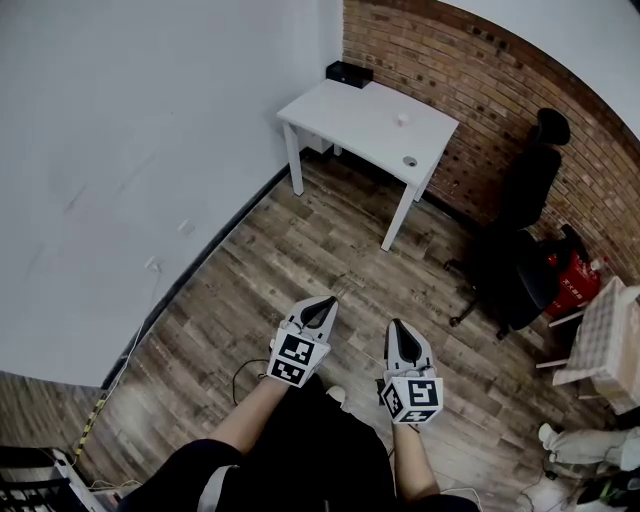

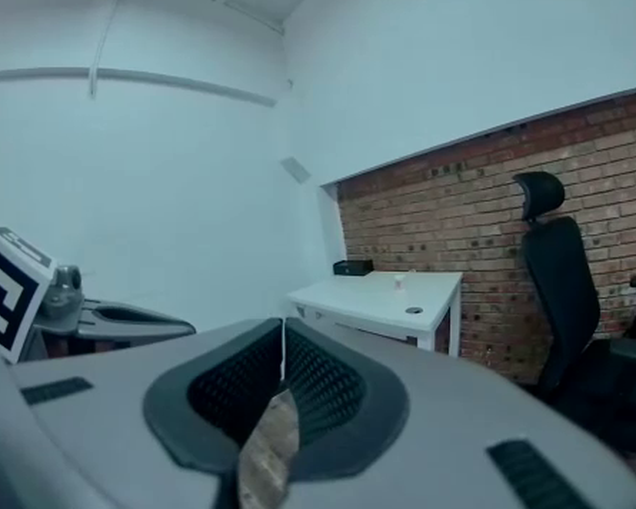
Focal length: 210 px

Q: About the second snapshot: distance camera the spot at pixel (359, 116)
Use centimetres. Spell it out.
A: one hundred sixteen centimetres
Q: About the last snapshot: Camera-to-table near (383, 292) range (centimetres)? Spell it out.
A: one hundred nine centimetres
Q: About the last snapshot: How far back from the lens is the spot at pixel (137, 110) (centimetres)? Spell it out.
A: seventy-five centimetres
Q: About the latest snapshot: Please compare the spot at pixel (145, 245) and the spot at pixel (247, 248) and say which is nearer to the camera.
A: the spot at pixel (145, 245)
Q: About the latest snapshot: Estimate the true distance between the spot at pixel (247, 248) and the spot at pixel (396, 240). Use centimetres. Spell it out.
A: ninety-three centimetres
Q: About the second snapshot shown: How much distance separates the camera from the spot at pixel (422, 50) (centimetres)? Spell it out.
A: seventy-nine centimetres
